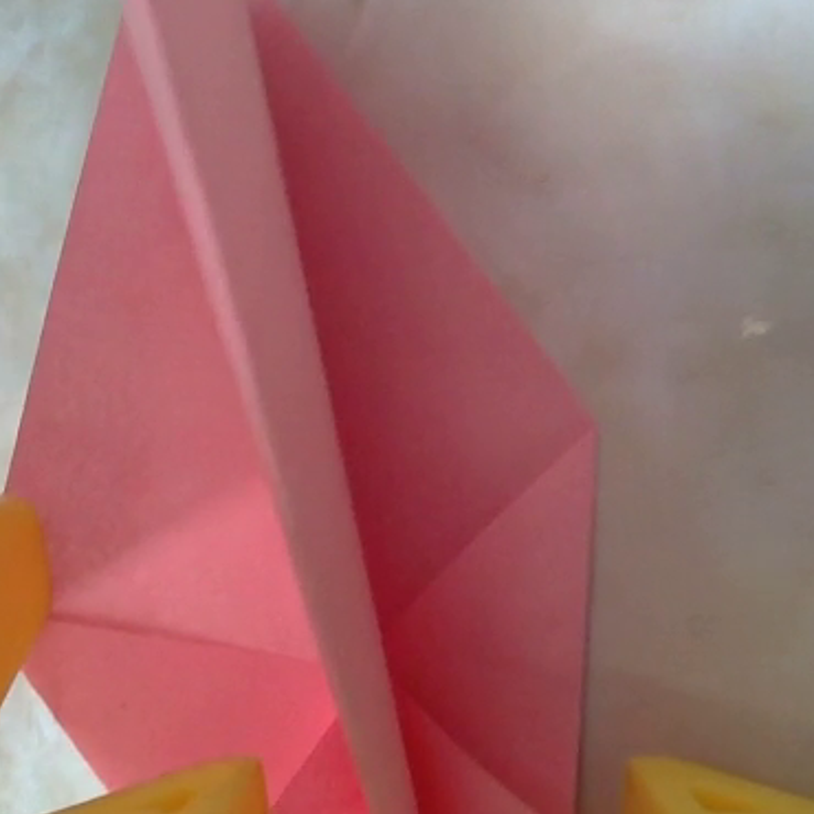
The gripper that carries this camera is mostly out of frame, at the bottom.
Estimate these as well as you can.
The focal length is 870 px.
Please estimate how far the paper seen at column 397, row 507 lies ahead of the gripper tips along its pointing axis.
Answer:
0.030 meters.
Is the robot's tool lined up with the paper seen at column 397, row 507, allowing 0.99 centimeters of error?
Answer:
No.
